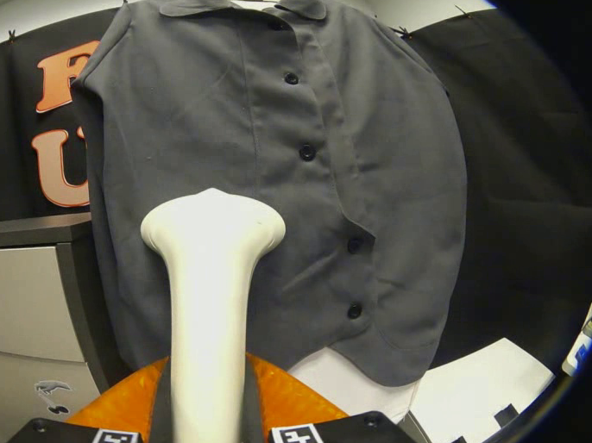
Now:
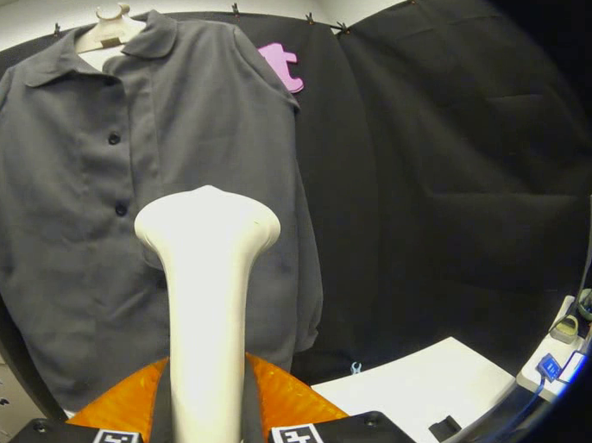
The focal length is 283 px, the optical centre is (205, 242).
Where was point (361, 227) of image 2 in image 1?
hidden
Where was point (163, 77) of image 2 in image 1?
[329, 37]
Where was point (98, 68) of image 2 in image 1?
[260, 12]
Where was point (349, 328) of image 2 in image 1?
hidden
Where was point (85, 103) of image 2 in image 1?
[247, 40]
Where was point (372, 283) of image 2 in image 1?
hidden
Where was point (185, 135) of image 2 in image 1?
[362, 92]
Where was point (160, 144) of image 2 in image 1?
[341, 94]
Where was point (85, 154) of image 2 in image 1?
[258, 87]
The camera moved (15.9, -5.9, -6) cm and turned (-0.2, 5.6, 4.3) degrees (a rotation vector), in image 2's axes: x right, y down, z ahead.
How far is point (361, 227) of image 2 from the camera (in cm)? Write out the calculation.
Same point in image 1: hidden, so can't triangulate
Depth ≈ 97.1 cm
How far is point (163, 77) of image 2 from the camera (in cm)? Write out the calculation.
Same point in image 1: (329, 37)
Lens distortion: too large to triangulate
Depth ≈ 30.4 cm
